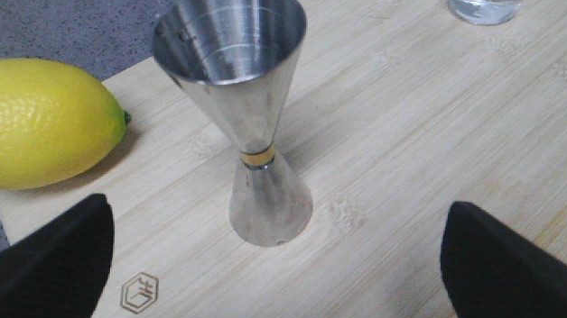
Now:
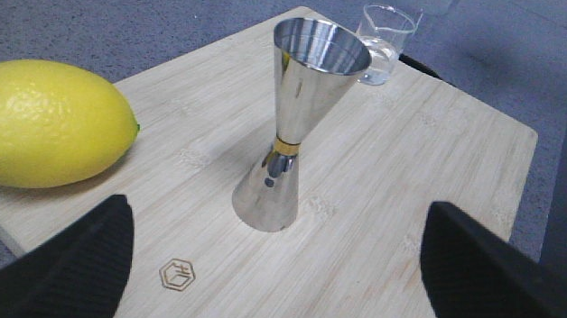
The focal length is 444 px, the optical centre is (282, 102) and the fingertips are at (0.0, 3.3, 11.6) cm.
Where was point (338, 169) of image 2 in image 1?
[388, 159]
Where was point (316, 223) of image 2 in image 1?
[330, 238]
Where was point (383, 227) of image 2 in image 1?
[431, 251]
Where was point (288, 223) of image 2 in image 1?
[288, 237]
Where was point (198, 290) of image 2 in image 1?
[155, 315]
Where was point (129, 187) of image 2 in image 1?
[123, 183]
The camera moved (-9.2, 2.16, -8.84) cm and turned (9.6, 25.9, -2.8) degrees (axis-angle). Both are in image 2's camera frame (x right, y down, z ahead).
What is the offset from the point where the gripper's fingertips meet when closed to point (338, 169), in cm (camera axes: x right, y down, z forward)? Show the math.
Same point in image 1: (388, 159)
Lens distortion: small
With the camera's turn undone = (388, 159) rotated by (-9.6, -25.9, 2.8) degrees = (179, 238)
Parallax in x = 179 - 338 = -159 px
Pixels from centre = 179 - 282 = -103 px
Depth = (focal length * move right - pixels from centre * move ahead) / parallax = (444 * (-9.2) - (-103) * (-8.84)) / (-159) = (-4084.8 - 910.52) / (-159) = -4995.32 / (-159) = 31.4 cm
Right of the camera = (x - centre x) * depth / focal length = (338 - 282) * 31.4 / 444 = 4.0 cm
Down from the camera = (y - centre y) * depth / focal length = (169 - 102) * 31.4 / 444 = 4.7 cm
Offset = (right, down, depth) - fingertips = (4.0, 4.7, 31.4) - (0.0, 3.3, 11.6) = (4.0, 1.4, 19.8) cm
Between the fingers? no
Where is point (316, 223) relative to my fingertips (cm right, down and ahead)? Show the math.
Same point in image 1: (330, 238)
Lens distortion: small
With the camera's turn undone = (330, 238) rotated by (-9.6, -25.9, 2.8) degrees = (108, 335)
Parallax in x = 108 - 316 = -208 px
Pixels from centre = 108 - 282 = -174 px
Depth = (focal length * move right - pixels from centre * move ahead) / parallax = (444 * (-9.2) - (-174) * (-8.84)) / (-208) = (-4084.8 - 1538.16) / (-208) = -5622.96 / (-208) = 27.0 cm
Right of the camera = (x - centre x) * depth / focal length = (316 - 282) * 27.0 / 444 = 2.1 cm
Down from the camera = (y - centre y) * depth / focal length = (223 - 102) * 27.0 / 444 = 7.4 cm
Offset = (right, down, depth) - fingertips = (2.1, 7.4, 27.0) - (0.0, 3.3, 11.6) = (2.1, 4.1, 15.4) cm
Between the fingers? no
